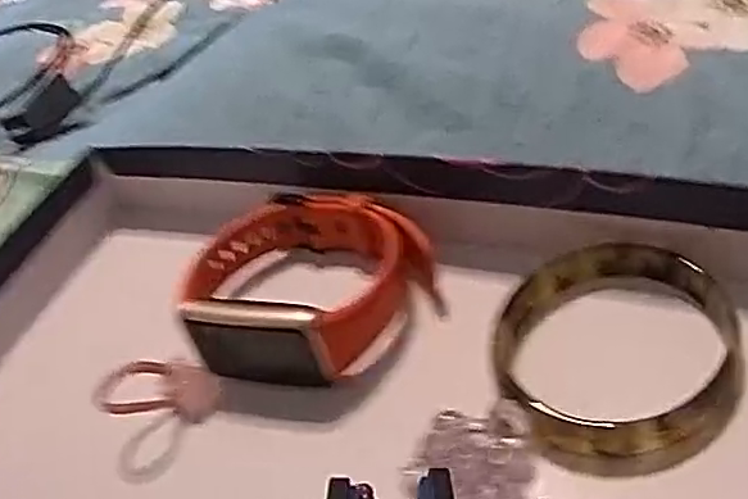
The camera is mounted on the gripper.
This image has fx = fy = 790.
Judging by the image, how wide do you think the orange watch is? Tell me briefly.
About 6.9 centimetres, judging by the image.
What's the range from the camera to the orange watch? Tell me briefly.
The depth is 20.0 centimetres.
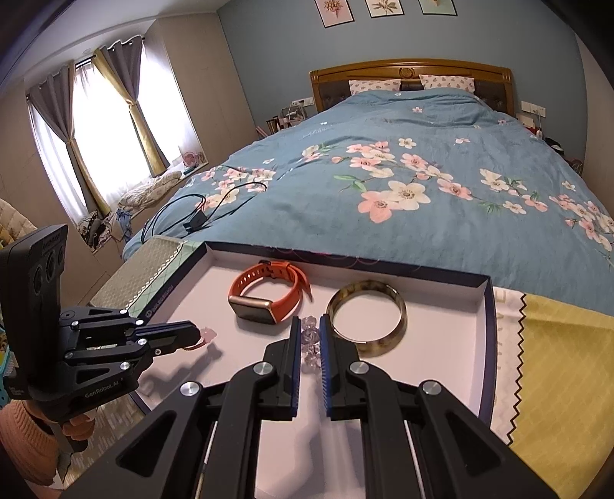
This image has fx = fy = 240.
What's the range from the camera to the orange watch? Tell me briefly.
The depth is 18.7 centimetres.
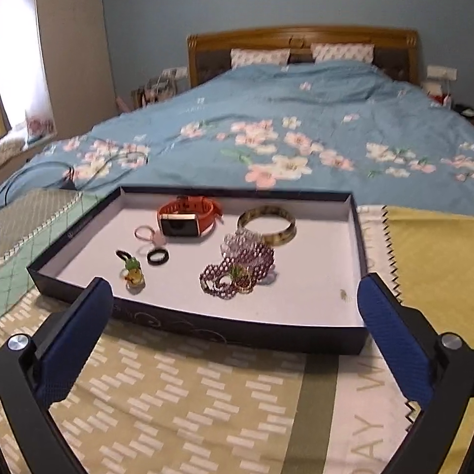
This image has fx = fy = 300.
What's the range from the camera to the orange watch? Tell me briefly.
The depth is 31.6 centimetres.
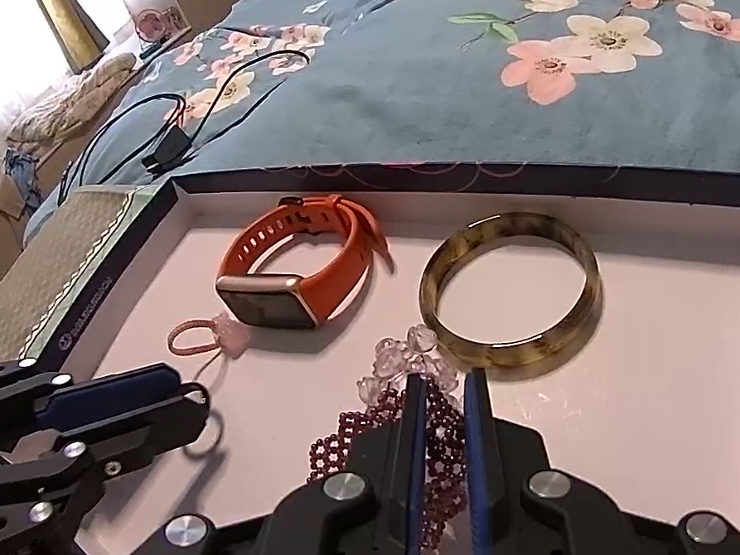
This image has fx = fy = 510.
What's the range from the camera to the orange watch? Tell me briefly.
The depth is 18.1 centimetres.
